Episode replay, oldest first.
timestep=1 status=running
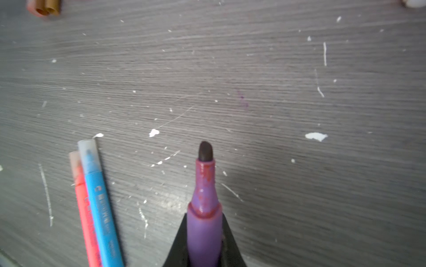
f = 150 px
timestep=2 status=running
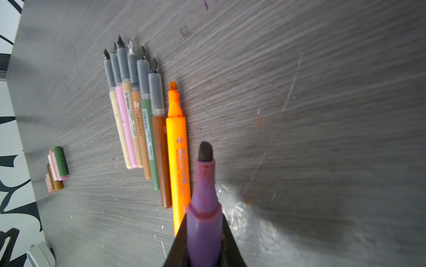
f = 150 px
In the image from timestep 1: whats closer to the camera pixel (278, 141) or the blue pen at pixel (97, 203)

pixel (278, 141)

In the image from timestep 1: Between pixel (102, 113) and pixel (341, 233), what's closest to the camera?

pixel (341, 233)

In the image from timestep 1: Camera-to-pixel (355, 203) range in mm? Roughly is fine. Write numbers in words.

ninety-seven millimetres

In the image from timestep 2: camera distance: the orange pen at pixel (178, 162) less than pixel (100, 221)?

yes

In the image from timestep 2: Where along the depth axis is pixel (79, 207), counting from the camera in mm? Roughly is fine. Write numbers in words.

two hundred ninety-six millimetres

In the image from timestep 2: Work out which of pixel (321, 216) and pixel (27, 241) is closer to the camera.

pixel (321, 216)

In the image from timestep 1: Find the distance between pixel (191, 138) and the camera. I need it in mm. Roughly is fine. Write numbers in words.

one hundred thirty-six millimetres

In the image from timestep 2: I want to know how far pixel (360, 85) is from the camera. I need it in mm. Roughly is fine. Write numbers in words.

sixty-seven millimetres

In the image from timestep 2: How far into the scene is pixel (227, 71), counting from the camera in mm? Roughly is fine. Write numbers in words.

ninety-nine millimetres

